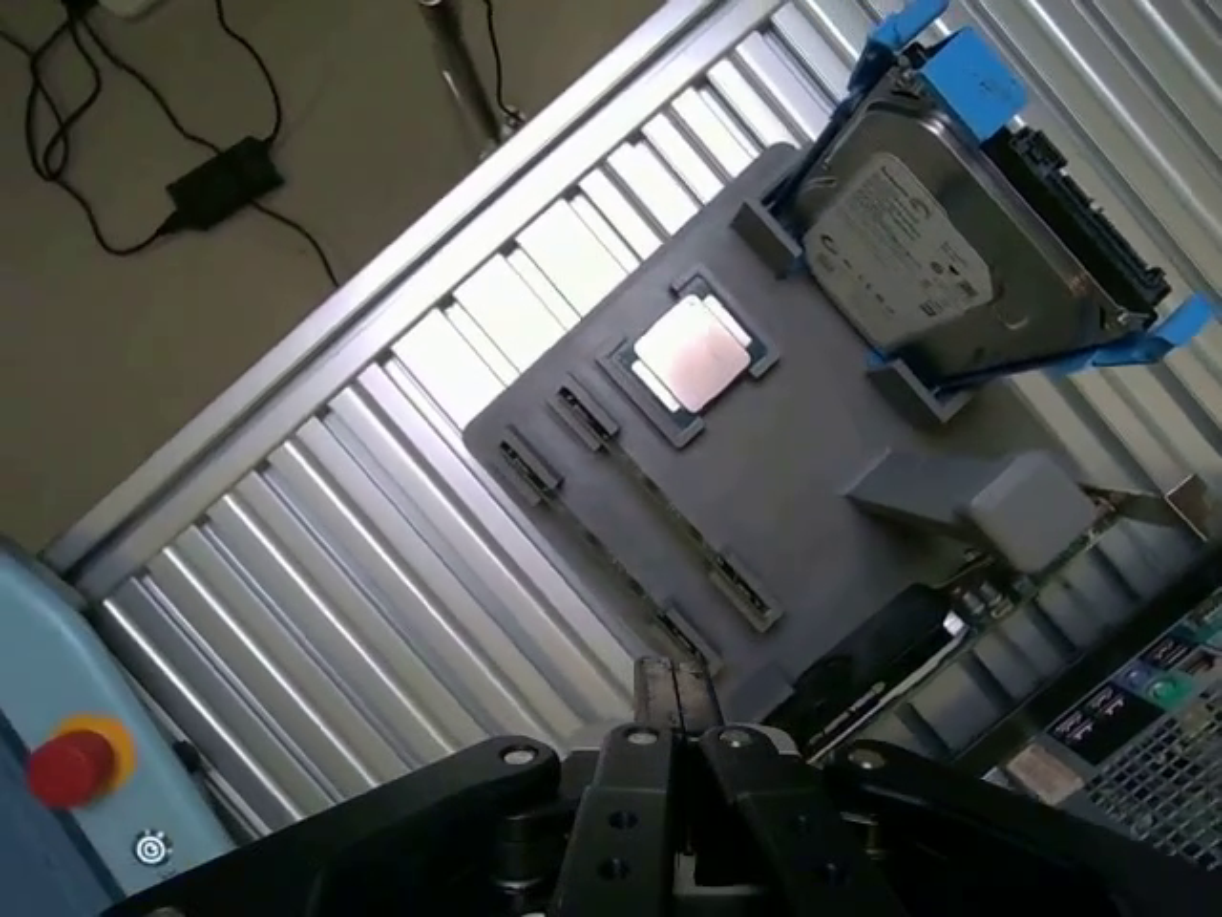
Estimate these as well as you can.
Along its longest axis, how long is the power adaptor seen at (x=239, y=172)?
18.0 cm
How wide does the hand have to open to take the power adaptor seen at (x=239, y=172)?
9.3 cm
How far off is the power adaptor seen at (x=239, y=172) from whoever took this picture?
117.1 cm
